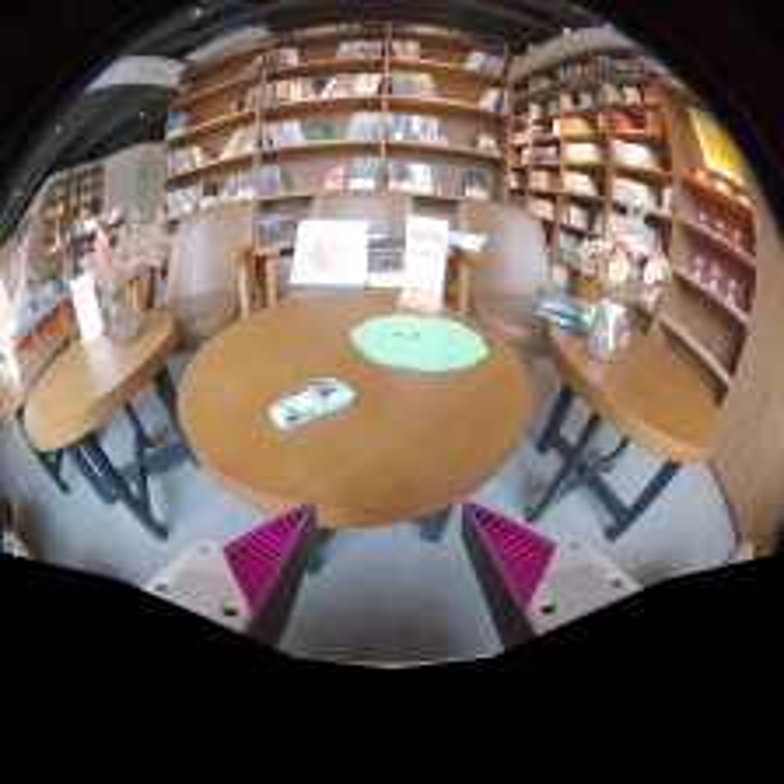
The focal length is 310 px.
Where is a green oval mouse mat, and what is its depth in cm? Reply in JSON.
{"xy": [421, 344], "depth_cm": 55.4}
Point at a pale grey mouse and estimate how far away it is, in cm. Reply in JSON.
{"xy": [313, 404], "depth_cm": 38.4}
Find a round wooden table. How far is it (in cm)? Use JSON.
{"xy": [404, 449], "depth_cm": 35.2}
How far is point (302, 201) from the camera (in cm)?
194.1
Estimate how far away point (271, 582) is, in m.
0.082
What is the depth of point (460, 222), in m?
1.188
